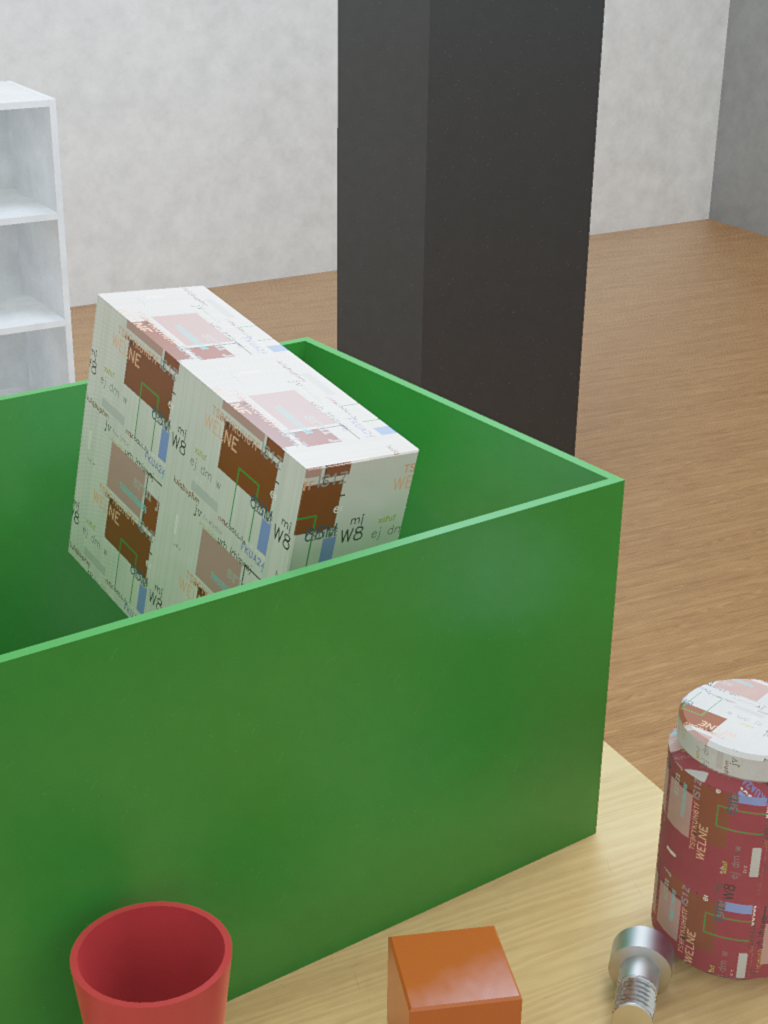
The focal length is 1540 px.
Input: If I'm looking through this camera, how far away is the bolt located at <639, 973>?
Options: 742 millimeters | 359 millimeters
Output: 742 millimeters
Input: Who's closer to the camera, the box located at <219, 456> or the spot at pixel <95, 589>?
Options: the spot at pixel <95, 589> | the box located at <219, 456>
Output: the box located at <219, 456>
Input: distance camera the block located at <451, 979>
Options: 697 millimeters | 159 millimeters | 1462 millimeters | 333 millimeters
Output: 697 millimeters
